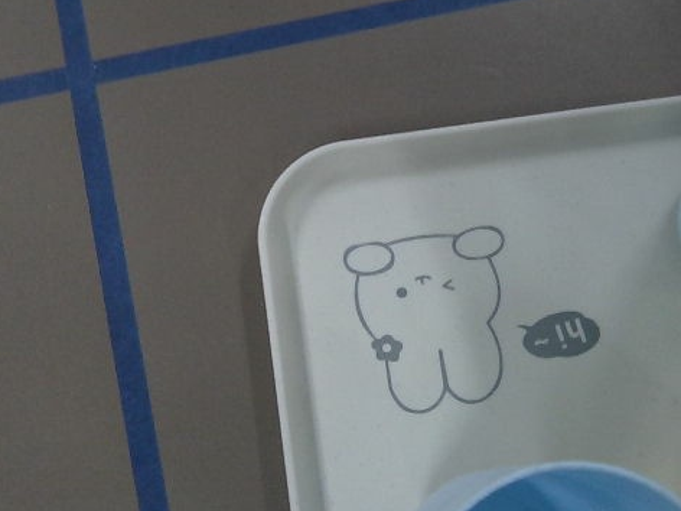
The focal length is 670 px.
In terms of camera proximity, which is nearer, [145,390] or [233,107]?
[145,390]

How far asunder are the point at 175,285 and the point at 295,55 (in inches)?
3.96

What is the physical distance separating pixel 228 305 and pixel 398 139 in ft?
0.285

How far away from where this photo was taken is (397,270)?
0.809 ft

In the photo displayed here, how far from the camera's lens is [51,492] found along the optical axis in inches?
9.17

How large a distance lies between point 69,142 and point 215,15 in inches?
2.96

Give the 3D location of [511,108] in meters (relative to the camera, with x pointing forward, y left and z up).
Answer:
(0.261, -0.067, 0.057)

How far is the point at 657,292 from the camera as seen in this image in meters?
0.245

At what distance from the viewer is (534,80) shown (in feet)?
0.864

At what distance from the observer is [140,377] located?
0.789ft

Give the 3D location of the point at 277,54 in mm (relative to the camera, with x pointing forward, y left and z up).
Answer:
(265, 25, 79)

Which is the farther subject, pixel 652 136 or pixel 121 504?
pixel 652 136

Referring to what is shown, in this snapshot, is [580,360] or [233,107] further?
[233,107]

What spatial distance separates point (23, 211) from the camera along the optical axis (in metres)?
0.253

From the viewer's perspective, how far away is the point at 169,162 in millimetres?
256

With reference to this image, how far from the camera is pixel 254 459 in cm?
23.5

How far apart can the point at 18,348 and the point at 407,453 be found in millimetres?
144

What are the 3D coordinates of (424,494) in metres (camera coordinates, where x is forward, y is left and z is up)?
(0.232, -0.029, -0.083)

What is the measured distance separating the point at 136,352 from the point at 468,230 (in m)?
0.129

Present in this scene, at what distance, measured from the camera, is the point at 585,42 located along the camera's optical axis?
0.267 meters
